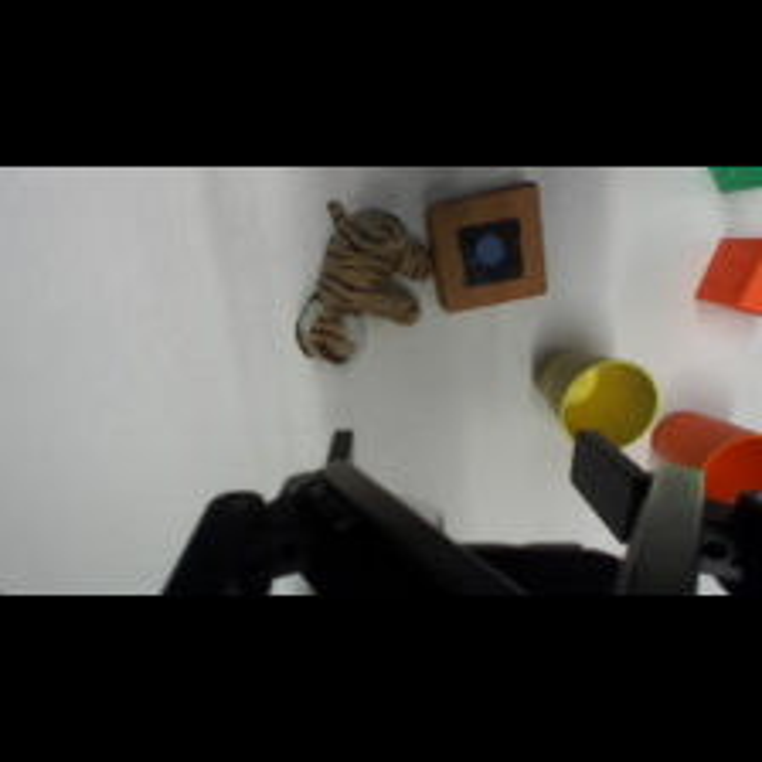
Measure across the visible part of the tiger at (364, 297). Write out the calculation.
Physical size ≈ 12.4 cm
Edges: (348, 359), (387, 211)
Size in the image = sqrt((387 - 348)^2 + (359 - 211)^2) = 153 px
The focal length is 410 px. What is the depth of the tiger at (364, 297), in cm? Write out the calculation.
Depth = focal length * physical size / size in the image = 410 * 12.4 / 153 = 33.2 cm
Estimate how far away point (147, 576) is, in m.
0.474
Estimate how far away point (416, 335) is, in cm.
39.7
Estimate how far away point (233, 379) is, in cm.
40.9
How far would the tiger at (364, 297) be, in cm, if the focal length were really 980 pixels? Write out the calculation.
Depth = focal length * physical size / size in the image = 980 * 12.4 / 153 = 79.4 cm
